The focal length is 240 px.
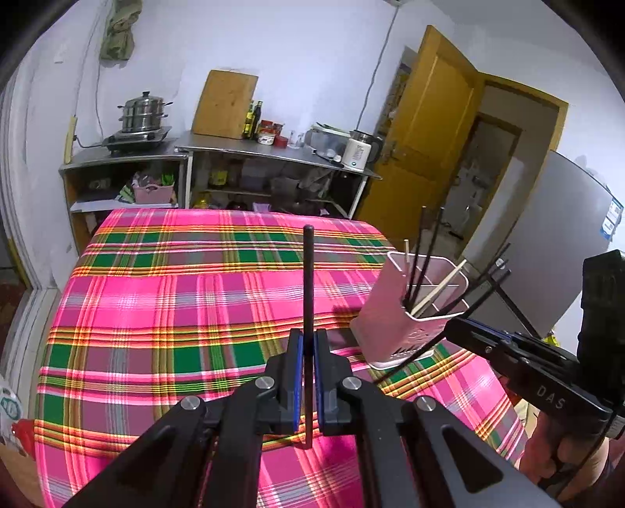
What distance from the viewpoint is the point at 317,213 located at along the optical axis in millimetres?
1474

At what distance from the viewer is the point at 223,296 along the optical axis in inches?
13.74

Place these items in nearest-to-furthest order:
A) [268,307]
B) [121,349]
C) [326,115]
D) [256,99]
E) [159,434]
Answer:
[159,434]
[121,349]
[268,307]
[256,99]
[326,115]

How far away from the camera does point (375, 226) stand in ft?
5.841

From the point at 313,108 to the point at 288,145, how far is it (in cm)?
33.7

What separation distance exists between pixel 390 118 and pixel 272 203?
100.6cm

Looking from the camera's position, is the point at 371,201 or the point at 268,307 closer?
the point at 268,307

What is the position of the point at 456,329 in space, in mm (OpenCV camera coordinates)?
(106, 40, 146)

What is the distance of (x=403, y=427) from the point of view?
0.204 ft

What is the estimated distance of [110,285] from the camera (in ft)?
0.924

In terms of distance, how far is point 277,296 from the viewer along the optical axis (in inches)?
15.00

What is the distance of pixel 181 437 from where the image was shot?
0.159 feet

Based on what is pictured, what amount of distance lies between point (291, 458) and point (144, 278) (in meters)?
0.332

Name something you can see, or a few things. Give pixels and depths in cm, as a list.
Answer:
- cutting board (225,103): 111.5 cm
- plaid cloth (176,297): 31.6 cm
- holder (395,317): 28.4 cm

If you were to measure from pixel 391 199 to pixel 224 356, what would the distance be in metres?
1.690

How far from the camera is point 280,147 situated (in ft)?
4.368

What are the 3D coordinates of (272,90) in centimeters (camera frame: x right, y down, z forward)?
(-23.9, -117.1, 119.6)

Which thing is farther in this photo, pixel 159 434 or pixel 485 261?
pixel 485 261
